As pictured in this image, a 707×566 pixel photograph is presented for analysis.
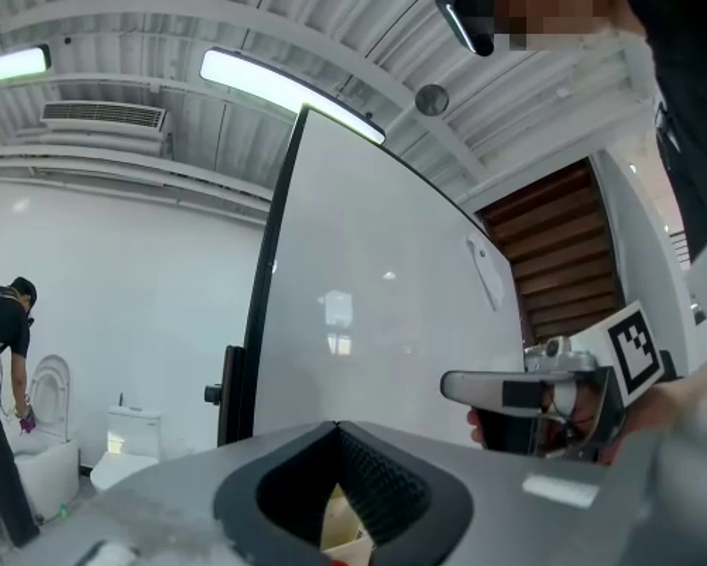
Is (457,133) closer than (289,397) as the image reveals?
No

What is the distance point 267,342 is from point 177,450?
6.560ft

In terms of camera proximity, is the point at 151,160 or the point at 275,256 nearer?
the point at 275,256

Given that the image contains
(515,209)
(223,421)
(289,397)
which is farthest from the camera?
(515,209)

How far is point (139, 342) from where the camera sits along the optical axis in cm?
118.9

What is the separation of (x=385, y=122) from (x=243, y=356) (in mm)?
1873

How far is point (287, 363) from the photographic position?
241mm

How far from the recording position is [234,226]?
201.1 centimetres

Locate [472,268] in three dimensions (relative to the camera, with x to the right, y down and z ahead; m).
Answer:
(0.383, -0.052, 0.657)

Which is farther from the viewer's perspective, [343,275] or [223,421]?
[343,275]

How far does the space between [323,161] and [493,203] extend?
91.81 inches

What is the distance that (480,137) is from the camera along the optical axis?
1.541 m

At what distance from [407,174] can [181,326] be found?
6.394ft

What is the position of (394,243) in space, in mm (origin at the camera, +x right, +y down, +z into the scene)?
(85, -82, 441)

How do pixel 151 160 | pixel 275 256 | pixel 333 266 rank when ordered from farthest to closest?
1. pixel 151 160
2. pixel 333 266
3. pixel 275 256

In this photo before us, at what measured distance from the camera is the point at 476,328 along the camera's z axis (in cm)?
57.0

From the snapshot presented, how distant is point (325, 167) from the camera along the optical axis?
0.395 meters

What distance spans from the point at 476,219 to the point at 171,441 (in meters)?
3.513

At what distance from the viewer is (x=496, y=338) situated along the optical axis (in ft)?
2.144

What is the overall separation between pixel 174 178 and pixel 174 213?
392mm

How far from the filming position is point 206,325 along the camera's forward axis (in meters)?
1.586

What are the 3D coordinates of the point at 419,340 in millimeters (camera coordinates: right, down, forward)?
(132, 111, 403)

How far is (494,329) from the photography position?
66.1 centimetres
